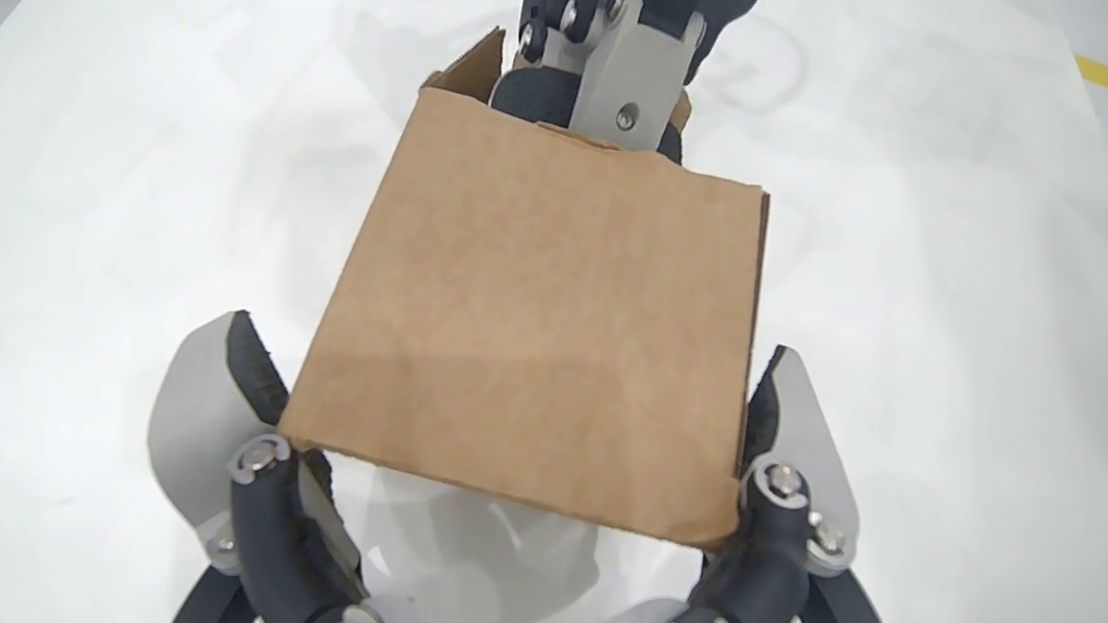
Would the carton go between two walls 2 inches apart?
Nope

